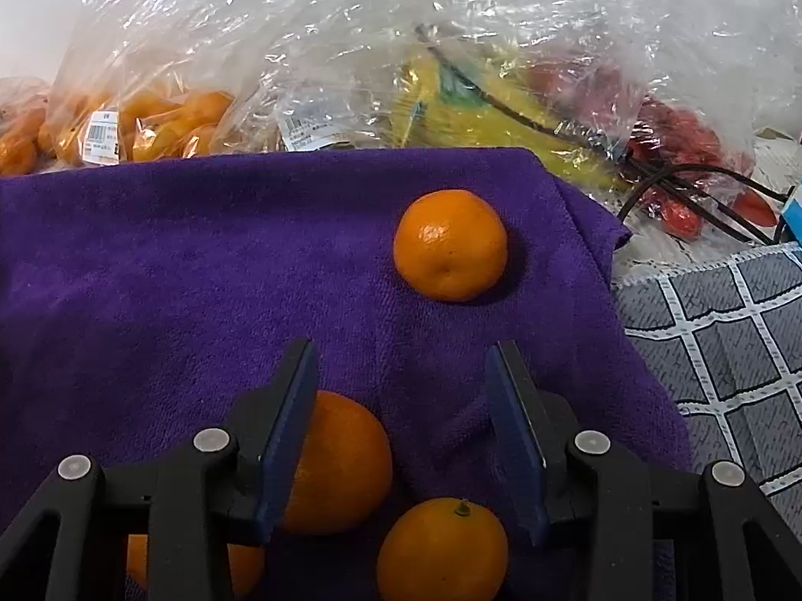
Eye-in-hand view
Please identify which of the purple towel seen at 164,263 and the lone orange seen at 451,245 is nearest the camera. lone orange
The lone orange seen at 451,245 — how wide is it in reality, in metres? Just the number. 0.042
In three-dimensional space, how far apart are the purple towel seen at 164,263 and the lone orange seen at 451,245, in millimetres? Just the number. 139
